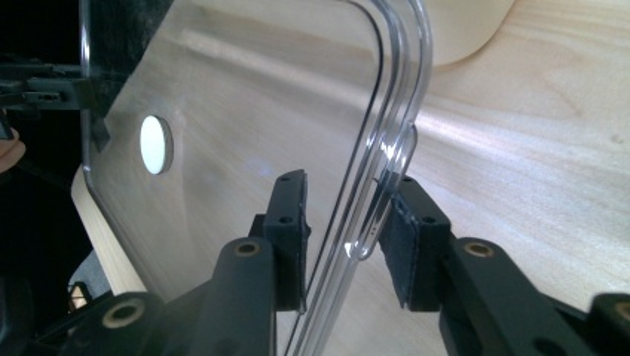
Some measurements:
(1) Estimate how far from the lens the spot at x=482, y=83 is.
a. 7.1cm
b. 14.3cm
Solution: b. 14.3cm
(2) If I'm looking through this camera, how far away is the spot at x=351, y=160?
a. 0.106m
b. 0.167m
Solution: b. 0.167m
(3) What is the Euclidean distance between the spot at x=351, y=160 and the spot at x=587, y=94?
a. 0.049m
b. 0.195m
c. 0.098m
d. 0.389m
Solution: c. 0.098m
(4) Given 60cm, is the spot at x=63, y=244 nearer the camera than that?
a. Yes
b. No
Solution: b. No
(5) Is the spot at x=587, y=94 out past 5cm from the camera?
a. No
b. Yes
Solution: b. Yes
